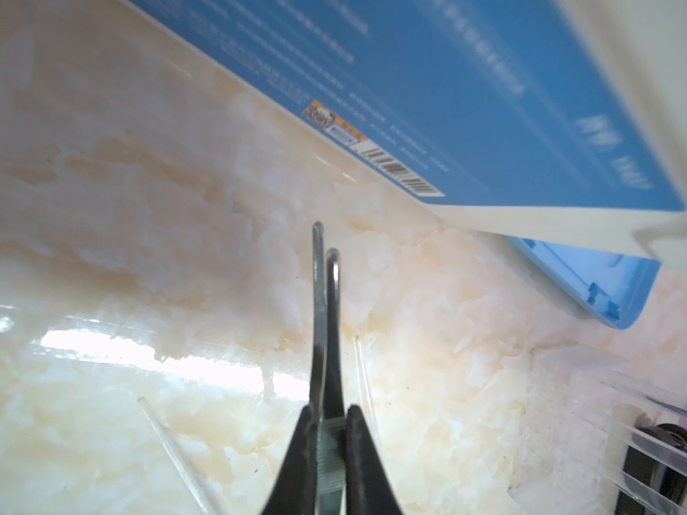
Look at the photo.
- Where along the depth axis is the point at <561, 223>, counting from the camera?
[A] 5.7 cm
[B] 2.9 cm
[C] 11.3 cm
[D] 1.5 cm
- C
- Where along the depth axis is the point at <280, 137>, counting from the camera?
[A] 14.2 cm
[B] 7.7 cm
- A
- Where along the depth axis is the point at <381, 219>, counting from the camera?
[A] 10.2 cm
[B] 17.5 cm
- B
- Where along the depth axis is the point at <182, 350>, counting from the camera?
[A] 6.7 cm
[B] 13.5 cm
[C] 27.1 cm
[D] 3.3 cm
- B
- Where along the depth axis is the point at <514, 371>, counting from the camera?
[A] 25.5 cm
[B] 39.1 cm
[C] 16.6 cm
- A
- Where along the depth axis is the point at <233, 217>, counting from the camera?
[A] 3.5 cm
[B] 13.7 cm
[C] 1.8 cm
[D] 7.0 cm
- B
